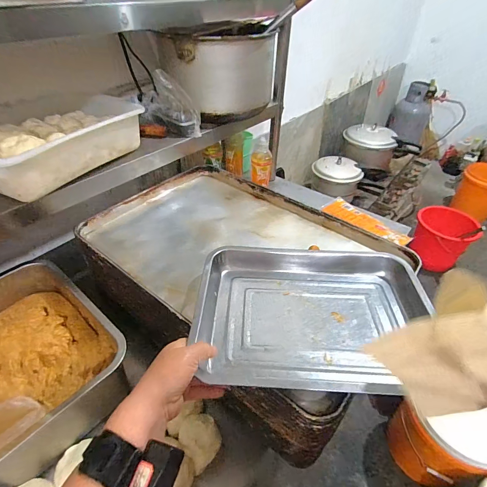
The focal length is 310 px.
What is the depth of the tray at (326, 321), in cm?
47.1
